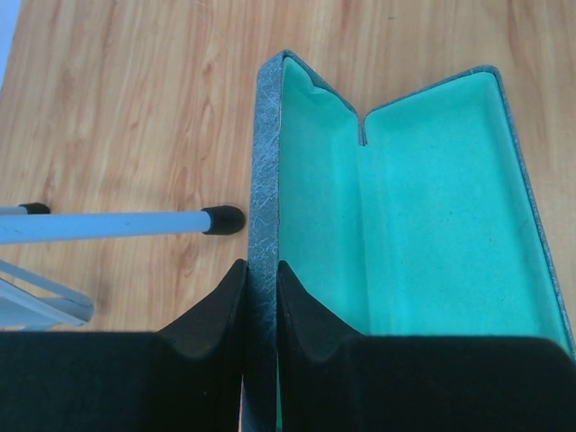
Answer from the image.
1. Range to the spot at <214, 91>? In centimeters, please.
approx. 29.4 cm
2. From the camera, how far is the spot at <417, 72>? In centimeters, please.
approx. 22.6 cm
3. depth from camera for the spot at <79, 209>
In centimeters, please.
approx. 34.1 cm
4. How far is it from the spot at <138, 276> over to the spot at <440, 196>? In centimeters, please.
approx. 22.1 cm
